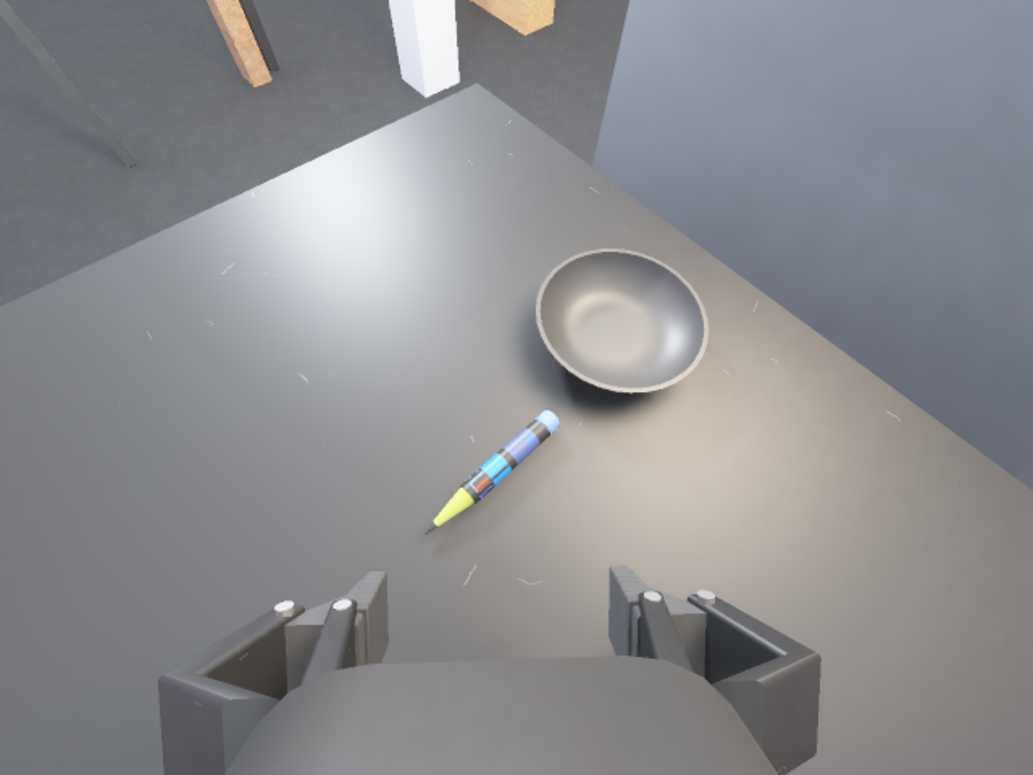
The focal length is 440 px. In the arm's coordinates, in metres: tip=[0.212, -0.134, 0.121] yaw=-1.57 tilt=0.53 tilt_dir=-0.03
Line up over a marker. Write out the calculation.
Marker: at (497, 467)
Going straight down, the gripper lands at: (496, 603)
Offset right in the image ≈ 0.001 m
Offset up in the image ≈ 0.073 m
Image right, in the arm's axes = (cos(yaw), sin(yaw)) = (cos(-1.57), sin(-1.57)) = (0.001, -1.000)
Image up, in the arm's axes = (-sin(yaw), cos(yaw)) = (1.000, 0.001)
Move = offset right × image right + offset up × image up = 0.001 × (0.001, -1.000) + 0.073 × (1.000, 0.001) = (0.073, -0.001) m
Target = tip + move = (0.212, -0.134) + (0.073, -0.001) = (0.285, -0.135) m
Length of the move = √(0.073² + (-0.001)²) = 0.073 m
Already lined up (within 0.02 m)? 0.073 ≥ 0.02, so no
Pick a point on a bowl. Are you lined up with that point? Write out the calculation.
Bowl: at (622, 320)
Going straight down, the gripper lands at: (496, 603)
Offset right in the image ≈ 0.094 m
Offset up in the image ≈ 0.186 m
Image right, in the arm's axes = (cos(yaw), sin(yaw)) = (cos(-1.57), sin(-1.57)) = (0.001, -1.000)
Image up, in the arm's axes = (-sin(yaw), cos(yaw)) = (1.000, 0.001)
Move = offset right × image right + offset up × image up = 0.094 × (0.001, -1.000) + 0.186 × (1.000, 0.001) = (0.186, -0.094) m
Target = tip + move = (0.212, -0.134) + (0.186, -0.094) = (0.398, -0.228) m
Length of the move = √(0.186² + (-0.094)²) = 0.208 m
Lined up (within 0.02 m)? 0.208 ≥ 0.02, so no
